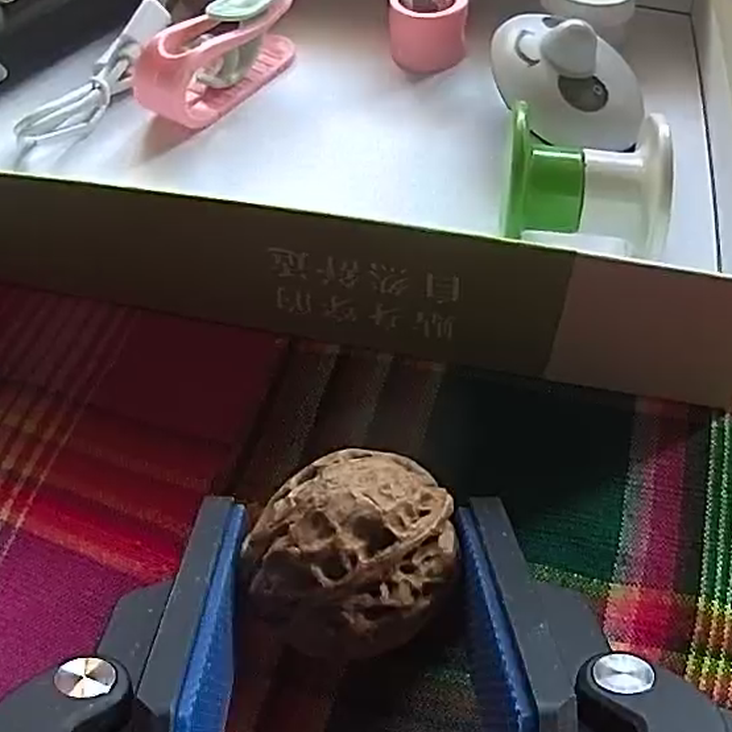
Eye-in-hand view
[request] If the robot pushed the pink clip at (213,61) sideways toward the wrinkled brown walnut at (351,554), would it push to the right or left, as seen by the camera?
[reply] right
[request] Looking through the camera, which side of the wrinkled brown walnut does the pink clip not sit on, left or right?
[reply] right
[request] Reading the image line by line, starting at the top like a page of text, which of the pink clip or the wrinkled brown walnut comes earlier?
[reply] the pink clip
